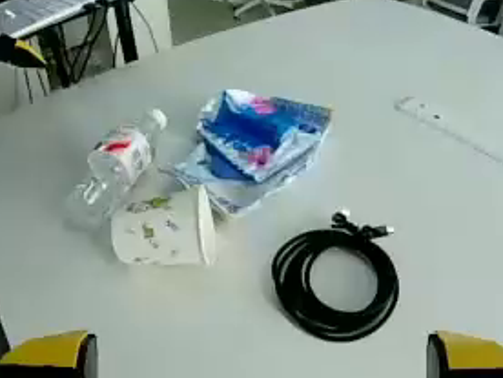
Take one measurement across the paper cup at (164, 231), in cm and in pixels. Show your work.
Real size ≈ 5.7 cm
Edge pixels: (164, 196), (164, 263)
Size in pixels = 263 - 196 = 67 px
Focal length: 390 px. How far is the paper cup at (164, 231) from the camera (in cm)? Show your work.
Distance from the camera = focal length * real size / size in pixels = 390 * 5.7 / 67 = 33.2 cm
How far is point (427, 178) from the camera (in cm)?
42.4
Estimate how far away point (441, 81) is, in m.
0.625
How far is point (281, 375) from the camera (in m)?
0.257
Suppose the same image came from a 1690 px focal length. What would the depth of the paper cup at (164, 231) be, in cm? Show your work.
Distance from the camera = focal length * real size / size in pixels = 1690 * 5.7 / 67 = 143.8 cm
